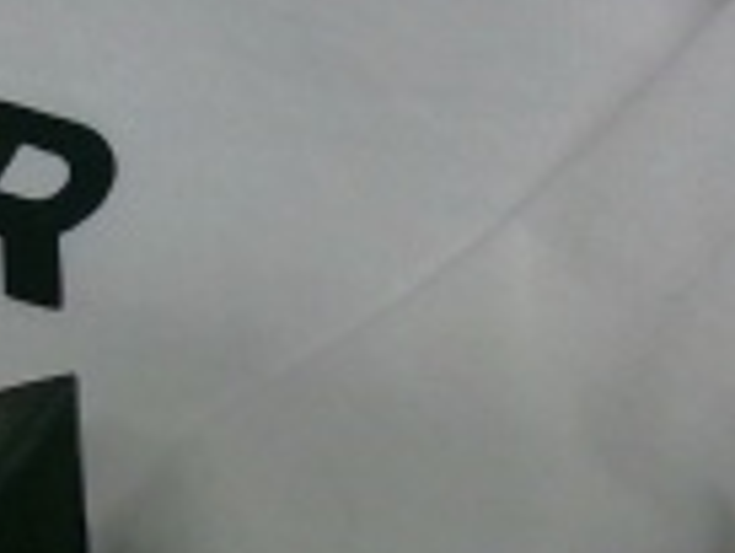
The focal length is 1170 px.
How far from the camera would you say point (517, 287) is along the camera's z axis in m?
0.108

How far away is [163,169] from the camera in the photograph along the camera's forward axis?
0.124 m

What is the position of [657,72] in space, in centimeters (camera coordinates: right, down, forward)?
(3.2, -2.2, 13.3)

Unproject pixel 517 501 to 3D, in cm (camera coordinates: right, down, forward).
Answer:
(1.2, 1.9, 9.5)

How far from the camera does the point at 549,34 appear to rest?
0.460 feet

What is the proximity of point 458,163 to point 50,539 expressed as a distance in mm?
61

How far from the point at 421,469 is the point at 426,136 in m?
0.044

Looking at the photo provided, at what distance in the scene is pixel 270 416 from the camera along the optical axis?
0.100 m

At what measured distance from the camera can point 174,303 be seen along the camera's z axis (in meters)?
0.111

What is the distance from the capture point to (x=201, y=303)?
0.111 metres

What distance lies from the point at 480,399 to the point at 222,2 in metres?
0.067

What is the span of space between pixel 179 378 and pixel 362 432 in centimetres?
1.8

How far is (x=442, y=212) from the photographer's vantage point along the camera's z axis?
0.390ft

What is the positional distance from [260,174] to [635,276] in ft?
0.132

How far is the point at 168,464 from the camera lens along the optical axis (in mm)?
98

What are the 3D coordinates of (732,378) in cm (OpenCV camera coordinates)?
(3.2, 0.9, 10.2)

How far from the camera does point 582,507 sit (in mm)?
95

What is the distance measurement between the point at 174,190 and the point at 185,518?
4.0 centimetres
